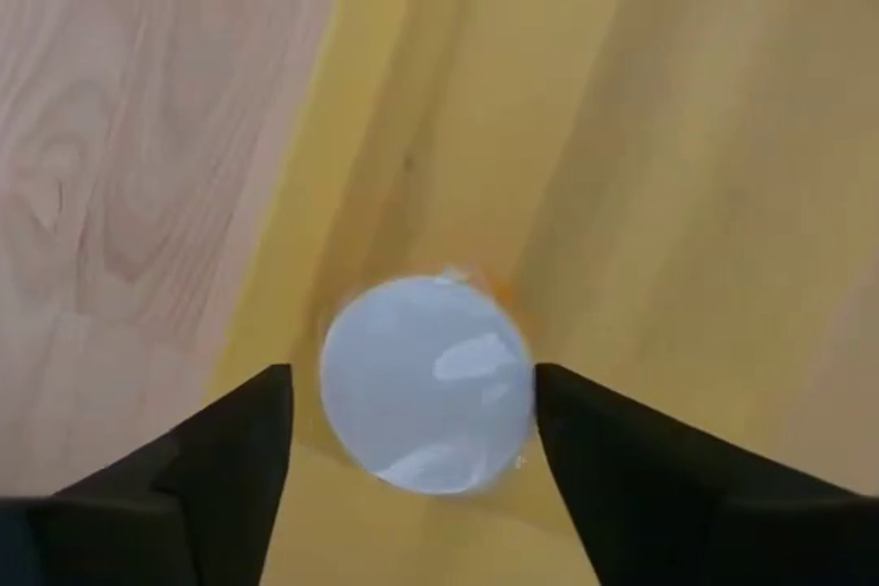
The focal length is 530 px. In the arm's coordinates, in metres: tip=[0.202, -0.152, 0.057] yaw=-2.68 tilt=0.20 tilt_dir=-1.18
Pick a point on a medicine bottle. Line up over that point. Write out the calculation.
Medicine bottle: pixel (425, 383)
Where the gripper would land: (417, 390)
Gap right in the picture ≈ 0.000 m
Gap up in the picture ≈ 0.005 m
Picture right, in the arm's axes = (cos(yaw), sin(yaw)) = (cos(-2.68), sin(-2.68)) = (-0.895, -0.445)
Picture up, in the arm's axes = (-sin(yaw), cos(yaw)) = (0.445, -0.895)
Move = gap right · picture right + gap up · picture up = 0.000 · (-0.895, -0.445) + 0.005 · (0.445, -0.895) = (0.002, -0.004) m
Goal = tip + move = (0.202, -0.152) + (0.002, -0.004) = (0.204, -0.156) m
Distance to move = √(0.002² + (-0.004)²) = 0.004 m
Lined up before moving (within 0.02 m)? 0.004 < 0.02, so yes
